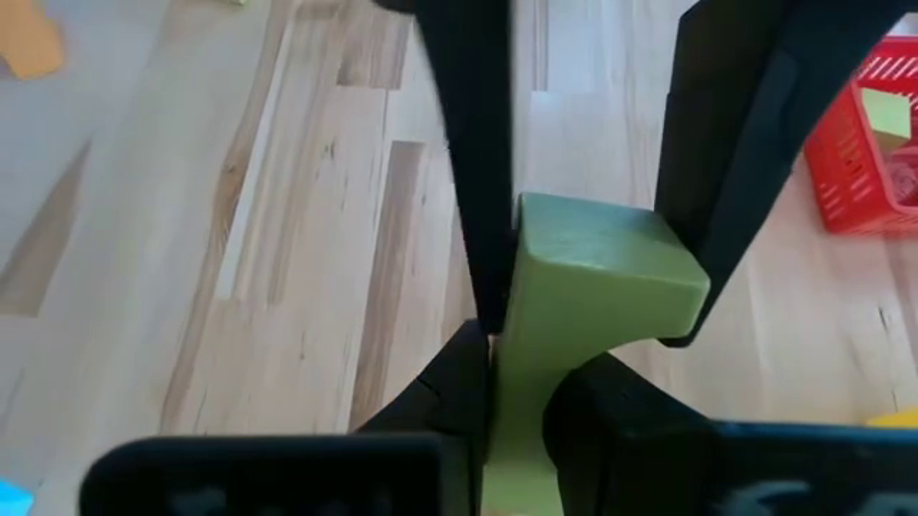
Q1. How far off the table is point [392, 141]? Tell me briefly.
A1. Point [392, 141] is 0 millimeters above the table.

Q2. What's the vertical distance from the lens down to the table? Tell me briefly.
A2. The lens's height over the table is 257 millimeters.

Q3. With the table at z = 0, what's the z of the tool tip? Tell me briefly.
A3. The tool tip's height over the table is 148 millimeters.

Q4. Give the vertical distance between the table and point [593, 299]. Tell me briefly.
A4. Measured up from the table, point [593, 299] is at 183 millimeters.

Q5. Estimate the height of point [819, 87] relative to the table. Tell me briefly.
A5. Point [819, 87] is 199 millimeters above the table.

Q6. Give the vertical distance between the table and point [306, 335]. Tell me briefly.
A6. Point [306, 335] is 0 millimeters above the table.

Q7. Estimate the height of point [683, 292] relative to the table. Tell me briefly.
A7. Measured up from the table, point [683, 292] is at 185 millimeters.

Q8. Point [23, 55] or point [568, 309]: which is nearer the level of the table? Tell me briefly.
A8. The one that's lower is point [23, 55].

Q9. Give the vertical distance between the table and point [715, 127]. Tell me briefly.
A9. Relative to the table, the height of point [715, 127] is 189 millimeters.

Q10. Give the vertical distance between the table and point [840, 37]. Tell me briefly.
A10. Measured up from the table, point [840, 37] is at 204 millimeters.

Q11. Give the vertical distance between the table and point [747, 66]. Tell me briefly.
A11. Point [747, 66] is 199 millimeters above the table.

